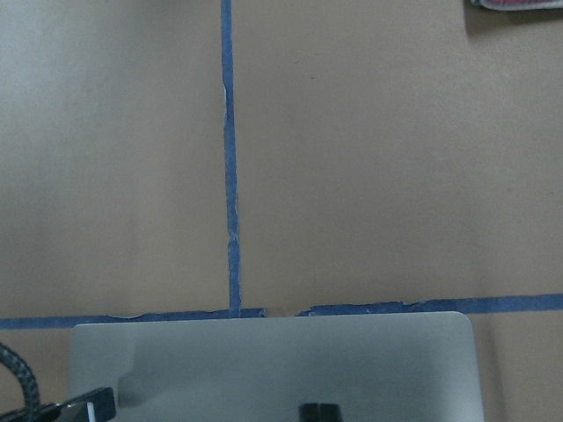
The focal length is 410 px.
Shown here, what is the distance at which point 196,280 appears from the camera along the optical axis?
1.080ft

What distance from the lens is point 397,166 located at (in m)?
0.304

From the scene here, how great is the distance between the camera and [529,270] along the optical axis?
0.878 feet

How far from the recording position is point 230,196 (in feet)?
1.103

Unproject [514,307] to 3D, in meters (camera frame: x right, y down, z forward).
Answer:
(0.152, 0.064, 0.266)

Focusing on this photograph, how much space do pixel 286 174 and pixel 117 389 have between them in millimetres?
216

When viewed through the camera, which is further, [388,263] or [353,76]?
[353,76]

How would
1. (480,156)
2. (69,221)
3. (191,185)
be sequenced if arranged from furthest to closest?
1. (69,221)
2. (191,185)
3. (480,156)

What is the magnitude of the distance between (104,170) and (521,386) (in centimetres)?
36.9

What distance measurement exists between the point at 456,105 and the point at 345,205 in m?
0.110

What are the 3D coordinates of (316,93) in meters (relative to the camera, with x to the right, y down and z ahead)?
(0.028, -0.095, 0.334)

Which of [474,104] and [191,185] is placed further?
[191,185]

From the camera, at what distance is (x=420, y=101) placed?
0.310 meters

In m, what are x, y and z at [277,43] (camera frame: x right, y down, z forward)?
(-0.004, -0.144, 0.353)

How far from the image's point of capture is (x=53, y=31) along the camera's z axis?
1.412 feet

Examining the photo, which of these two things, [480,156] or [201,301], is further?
[201,301]

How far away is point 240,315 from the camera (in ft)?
1.028

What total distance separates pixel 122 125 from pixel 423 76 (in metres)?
0.267

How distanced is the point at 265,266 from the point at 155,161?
0.141 meters

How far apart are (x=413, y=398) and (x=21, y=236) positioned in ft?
1.208

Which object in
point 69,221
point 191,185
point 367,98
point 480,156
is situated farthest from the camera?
point 69,221

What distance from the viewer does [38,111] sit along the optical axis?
16.24 inches

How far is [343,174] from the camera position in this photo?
1.030 ft
